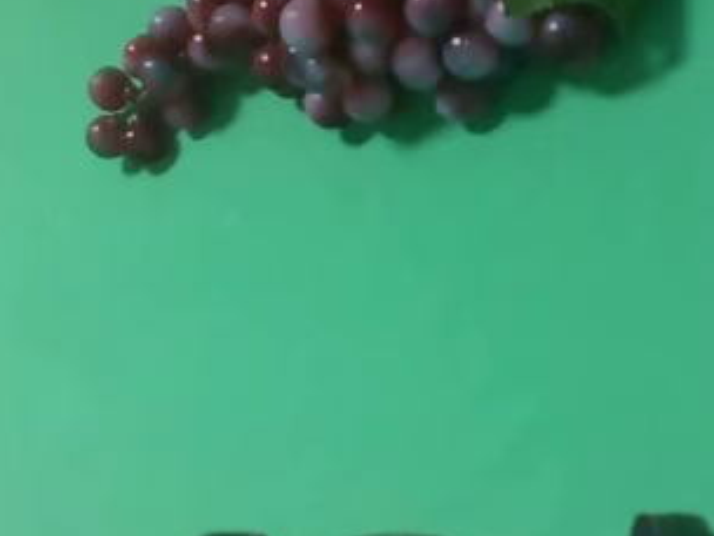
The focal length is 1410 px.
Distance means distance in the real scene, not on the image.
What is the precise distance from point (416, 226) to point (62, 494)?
0.540ft

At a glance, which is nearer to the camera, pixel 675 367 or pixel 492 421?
pixel 675 367

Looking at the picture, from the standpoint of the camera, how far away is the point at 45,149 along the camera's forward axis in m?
0.635

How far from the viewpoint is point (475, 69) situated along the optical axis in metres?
0.452

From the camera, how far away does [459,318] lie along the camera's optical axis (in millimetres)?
438

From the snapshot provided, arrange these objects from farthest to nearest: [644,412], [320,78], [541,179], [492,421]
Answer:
[320,78] > [541,179] > [492,421] > [644,412]

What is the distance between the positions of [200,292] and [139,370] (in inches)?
1.41

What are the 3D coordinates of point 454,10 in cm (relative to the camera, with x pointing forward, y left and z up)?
(44.6, -3.1, 8.2)

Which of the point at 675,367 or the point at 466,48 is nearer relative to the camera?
the point at 675,367

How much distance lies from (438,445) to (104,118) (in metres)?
0.229

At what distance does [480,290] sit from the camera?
1.436 ft

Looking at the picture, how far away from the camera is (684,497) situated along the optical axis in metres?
0.362

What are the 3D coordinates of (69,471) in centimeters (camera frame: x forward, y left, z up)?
(51.9, 10.4, -7.3)

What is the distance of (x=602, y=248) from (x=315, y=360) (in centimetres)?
10.7

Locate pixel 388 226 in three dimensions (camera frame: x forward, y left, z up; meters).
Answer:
(0.476, -0.011, 0.014)

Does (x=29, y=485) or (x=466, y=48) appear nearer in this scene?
(x=466, y=48)

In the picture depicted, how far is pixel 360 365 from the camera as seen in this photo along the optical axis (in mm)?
454

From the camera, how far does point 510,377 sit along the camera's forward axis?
41.4 centimetres

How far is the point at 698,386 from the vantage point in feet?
1.228

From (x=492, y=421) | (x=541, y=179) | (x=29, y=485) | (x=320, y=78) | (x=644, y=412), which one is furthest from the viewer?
(x=29, y=485)

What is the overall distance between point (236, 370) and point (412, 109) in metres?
0.110

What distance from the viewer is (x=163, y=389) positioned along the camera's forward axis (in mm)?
508

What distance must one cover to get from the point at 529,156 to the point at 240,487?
14.2 cm
